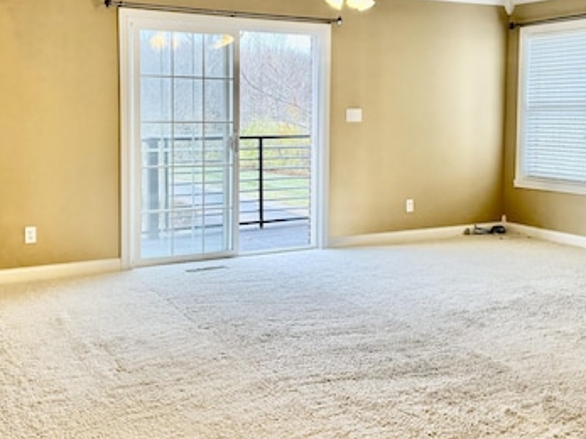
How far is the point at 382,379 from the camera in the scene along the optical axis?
11.2 ft

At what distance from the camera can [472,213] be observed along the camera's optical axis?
730cm

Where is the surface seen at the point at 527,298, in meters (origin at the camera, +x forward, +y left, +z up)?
(4.83, -1.63, -0.54)

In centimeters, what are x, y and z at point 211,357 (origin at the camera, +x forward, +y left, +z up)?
(371, 42, -72)

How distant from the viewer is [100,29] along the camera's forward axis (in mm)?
5257

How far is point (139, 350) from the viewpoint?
3819 mm

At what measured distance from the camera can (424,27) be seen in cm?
671

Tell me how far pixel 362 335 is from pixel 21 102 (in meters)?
3.02

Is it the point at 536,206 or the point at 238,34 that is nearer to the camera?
the point at 238,34

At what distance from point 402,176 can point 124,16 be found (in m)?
3.08

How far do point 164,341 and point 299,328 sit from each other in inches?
31.3

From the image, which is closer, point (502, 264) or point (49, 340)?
point (49, 340)

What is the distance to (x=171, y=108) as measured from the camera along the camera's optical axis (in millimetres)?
5635

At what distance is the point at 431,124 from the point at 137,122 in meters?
3.02

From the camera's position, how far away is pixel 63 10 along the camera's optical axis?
510 centimetres

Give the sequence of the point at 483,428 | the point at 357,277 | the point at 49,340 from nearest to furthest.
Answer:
1. the point at 483,428
2. the point at 49,340
3. the point at 357,277

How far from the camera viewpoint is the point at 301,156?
7.77 m

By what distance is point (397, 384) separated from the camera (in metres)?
3.35

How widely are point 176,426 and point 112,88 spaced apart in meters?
3.22

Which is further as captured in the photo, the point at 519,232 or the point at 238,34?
the point at 519,232

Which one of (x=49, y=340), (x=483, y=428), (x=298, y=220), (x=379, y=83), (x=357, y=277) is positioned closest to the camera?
(x=483, y=428)

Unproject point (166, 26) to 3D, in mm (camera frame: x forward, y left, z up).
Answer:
(5522, 1035, 1582)

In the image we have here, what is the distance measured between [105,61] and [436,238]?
3639 millimetres
